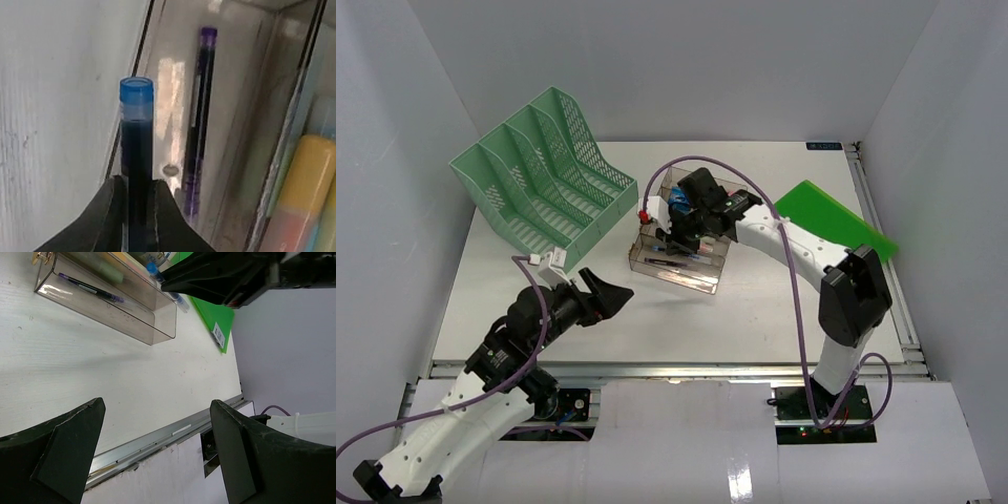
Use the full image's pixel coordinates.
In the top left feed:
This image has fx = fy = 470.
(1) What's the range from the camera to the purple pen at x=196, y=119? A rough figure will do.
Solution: 283 mm.
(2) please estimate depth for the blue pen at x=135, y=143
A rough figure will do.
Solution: 128 mm.
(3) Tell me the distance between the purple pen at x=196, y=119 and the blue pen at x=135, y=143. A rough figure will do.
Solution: 158 mm.
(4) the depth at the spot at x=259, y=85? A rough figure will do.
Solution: 288 mm.
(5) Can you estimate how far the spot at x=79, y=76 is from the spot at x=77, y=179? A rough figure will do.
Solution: 62 mm.
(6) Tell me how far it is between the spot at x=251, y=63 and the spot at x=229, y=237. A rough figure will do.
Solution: 109 mm.
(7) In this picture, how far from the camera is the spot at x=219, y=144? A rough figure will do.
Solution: 290 mm.
